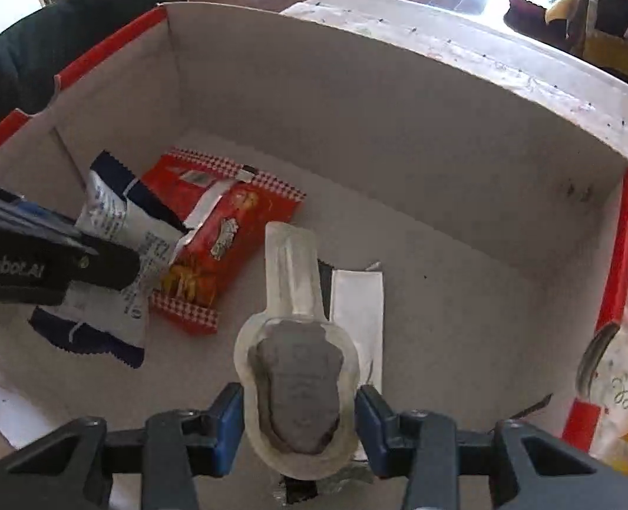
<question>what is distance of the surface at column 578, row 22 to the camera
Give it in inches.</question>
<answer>55.0 inches.</answer>
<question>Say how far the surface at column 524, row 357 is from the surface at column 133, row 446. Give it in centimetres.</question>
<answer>19.2 centimetres.</answer>
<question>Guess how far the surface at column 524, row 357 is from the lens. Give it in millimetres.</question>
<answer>203 millimetres.</answer>
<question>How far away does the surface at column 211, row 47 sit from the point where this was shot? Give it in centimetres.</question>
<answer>24.9 centimetres.</answer>
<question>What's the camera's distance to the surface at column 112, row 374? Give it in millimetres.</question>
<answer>204 millimetres.</answer>
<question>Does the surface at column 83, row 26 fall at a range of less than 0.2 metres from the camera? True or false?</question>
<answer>False.</answer>
